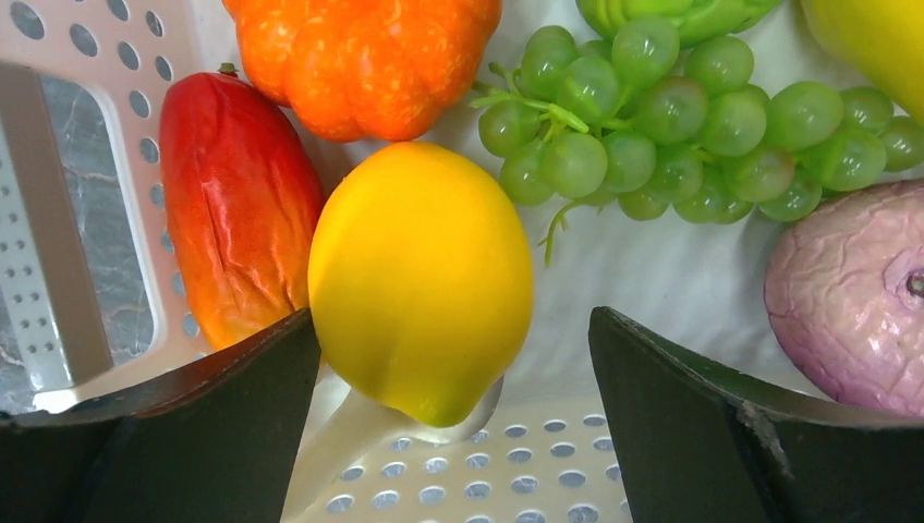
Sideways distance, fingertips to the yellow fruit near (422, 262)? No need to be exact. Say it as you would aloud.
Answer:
Left by eight millimetres
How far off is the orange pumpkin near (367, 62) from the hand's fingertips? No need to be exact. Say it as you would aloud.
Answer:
Seventy-eight millimetres
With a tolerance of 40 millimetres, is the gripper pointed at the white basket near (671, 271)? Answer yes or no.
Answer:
No
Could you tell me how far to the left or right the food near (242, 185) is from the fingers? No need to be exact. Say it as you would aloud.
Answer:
Left by sixty-two millimetres
